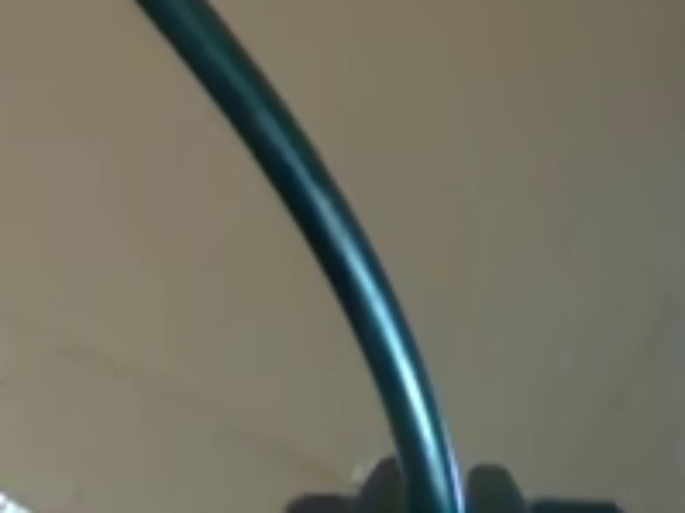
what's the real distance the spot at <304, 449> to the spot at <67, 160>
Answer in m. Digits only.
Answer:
0.290
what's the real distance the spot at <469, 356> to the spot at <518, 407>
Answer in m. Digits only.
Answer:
0.056
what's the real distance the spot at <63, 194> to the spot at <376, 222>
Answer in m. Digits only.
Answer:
0.244
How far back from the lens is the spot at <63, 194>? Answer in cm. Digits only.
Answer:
89.2
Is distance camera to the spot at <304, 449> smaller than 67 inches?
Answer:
Yes
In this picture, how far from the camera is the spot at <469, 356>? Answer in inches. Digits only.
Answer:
34.9
